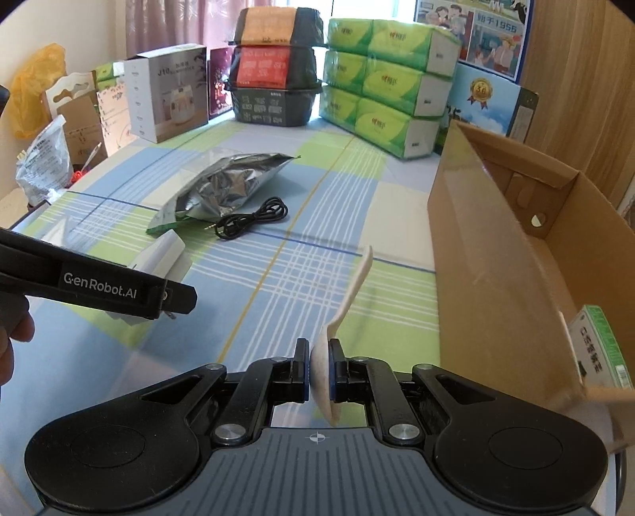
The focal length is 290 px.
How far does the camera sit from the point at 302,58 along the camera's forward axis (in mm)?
457

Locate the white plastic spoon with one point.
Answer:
[349, 294]

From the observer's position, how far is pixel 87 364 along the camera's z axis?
18.2 centimetres

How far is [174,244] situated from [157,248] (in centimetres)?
1.3

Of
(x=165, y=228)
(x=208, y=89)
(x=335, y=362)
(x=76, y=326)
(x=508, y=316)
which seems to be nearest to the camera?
(x=335, y=362)

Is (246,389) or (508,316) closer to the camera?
(246,389)

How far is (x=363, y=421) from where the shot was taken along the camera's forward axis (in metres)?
0.180

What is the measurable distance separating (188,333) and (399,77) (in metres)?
0.482

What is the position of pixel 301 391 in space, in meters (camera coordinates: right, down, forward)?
(-0.005, 0.038, 0.091)

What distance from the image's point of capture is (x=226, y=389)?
0.084 metres

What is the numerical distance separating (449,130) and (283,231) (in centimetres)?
23.2

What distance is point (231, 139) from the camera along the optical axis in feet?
1.649

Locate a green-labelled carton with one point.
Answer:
(599, 349)

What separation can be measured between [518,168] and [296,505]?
1.351ft

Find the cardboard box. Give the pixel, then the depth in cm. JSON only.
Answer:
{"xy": [512, 254], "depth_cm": 13.4}

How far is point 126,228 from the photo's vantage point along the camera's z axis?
12.09 inches

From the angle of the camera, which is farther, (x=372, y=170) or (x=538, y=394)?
(x=372, y=170)

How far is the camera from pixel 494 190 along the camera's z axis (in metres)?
0.163

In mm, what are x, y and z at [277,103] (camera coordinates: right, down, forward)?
(-78, -336, 512)

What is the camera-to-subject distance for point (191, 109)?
0.500 metres
